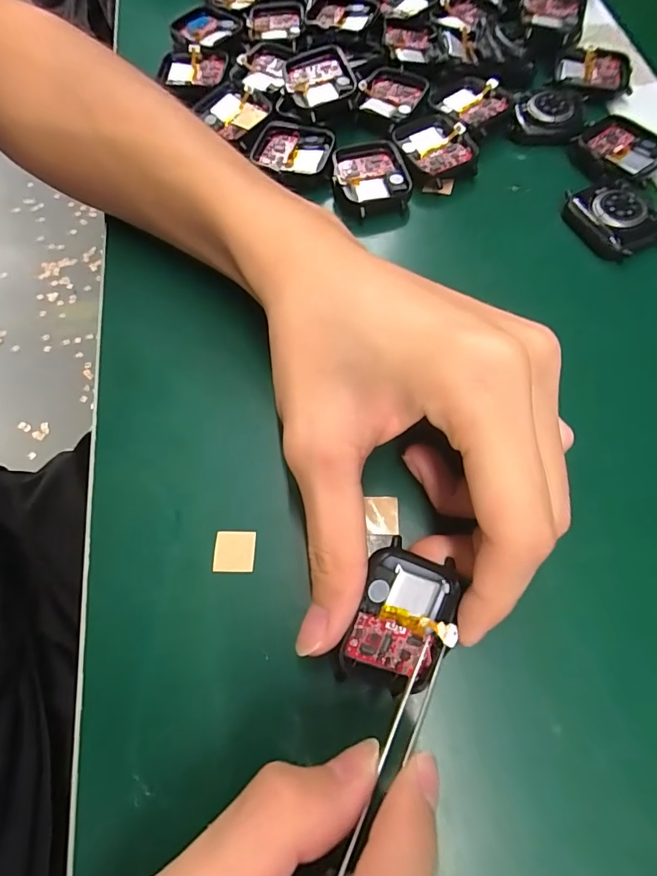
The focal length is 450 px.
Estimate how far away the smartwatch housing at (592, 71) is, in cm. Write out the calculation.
Opposite edges: (553, 74), (630, 74)
Actual size: about 4.6 cm
Size in the image = 630 - 553 = 77 px
Distance from the camera = focal length * actual size / size in the image = 450 * 4.6 / 77 = 26.9 cm
